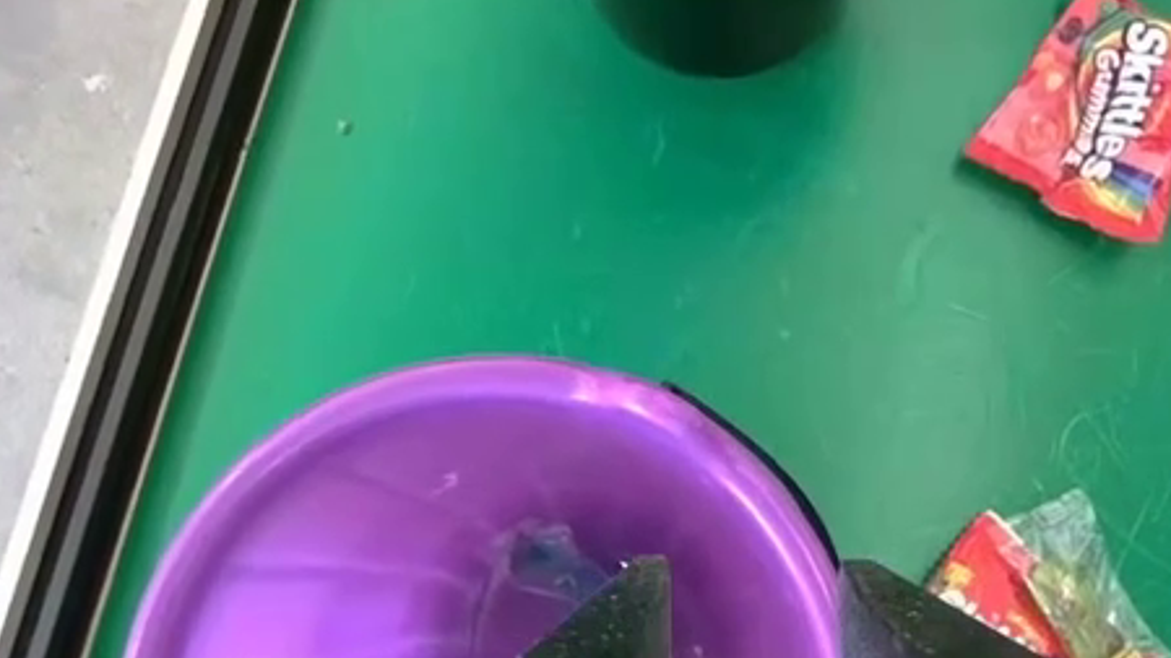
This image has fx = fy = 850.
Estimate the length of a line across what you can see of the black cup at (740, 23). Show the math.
Actual span: about 8.4 cm
Edges: (612, 23), (831, 23)
Span in the image = 831 - 612 = 219 px
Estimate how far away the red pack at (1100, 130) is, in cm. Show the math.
Actual span: about 7.9 cm
Edges: (1053, 209), (1166, 22)
Span in the image = sqrt((1166 - 1053)^2 + (209 - 22)^2) = 218 px
Depth = focal length * actual span / span in the image = 850 * 7.9 / 218 = 30.8 cm
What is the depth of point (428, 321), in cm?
33.2
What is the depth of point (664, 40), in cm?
31.4
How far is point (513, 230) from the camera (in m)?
0.334
